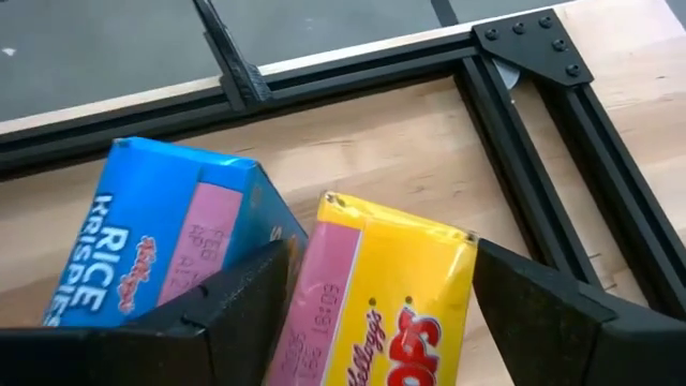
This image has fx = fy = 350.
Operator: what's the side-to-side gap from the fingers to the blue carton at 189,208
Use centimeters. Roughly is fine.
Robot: My estimate is 5 cm to the left.
